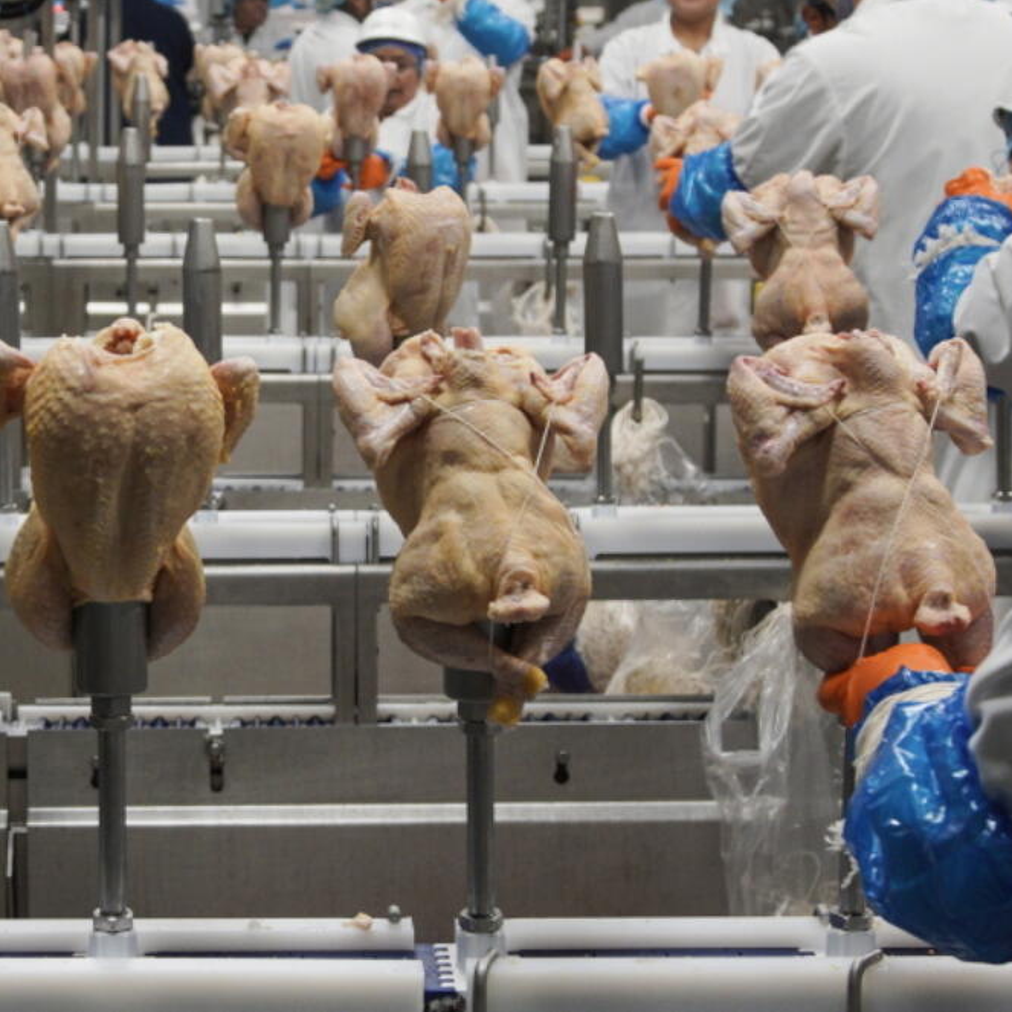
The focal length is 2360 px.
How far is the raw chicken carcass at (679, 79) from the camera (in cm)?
574.6
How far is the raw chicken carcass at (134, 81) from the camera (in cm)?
841.4
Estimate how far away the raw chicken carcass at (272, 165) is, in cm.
469.1
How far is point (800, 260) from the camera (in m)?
3.467
